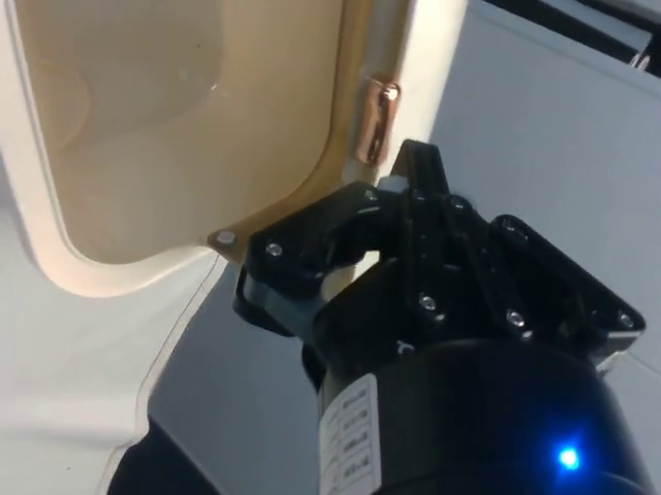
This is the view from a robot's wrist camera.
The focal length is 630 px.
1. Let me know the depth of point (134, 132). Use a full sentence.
Seen from the camera, point (134, 132) lies at a depth of 20 inches.
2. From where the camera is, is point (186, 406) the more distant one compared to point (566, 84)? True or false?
True.
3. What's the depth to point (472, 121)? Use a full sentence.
The depth of point (472, 121) is 50 inches.
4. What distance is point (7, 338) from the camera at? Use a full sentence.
The camera is separated from point (7, 338) by 22 inches.
